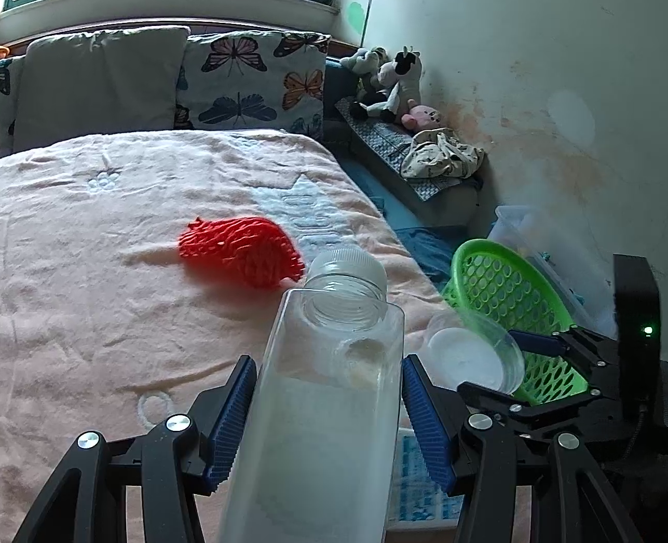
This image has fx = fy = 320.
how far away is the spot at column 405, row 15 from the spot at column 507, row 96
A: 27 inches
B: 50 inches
A
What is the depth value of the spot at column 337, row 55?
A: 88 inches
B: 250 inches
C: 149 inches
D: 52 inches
D
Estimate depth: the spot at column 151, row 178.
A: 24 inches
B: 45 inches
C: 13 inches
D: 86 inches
C
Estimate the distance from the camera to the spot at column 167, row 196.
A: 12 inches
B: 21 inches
A
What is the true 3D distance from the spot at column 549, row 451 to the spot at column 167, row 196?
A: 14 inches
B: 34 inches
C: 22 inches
A
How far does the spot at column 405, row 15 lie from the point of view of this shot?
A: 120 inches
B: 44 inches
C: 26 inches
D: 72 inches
B
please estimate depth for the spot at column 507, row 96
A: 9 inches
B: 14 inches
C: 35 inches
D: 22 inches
C
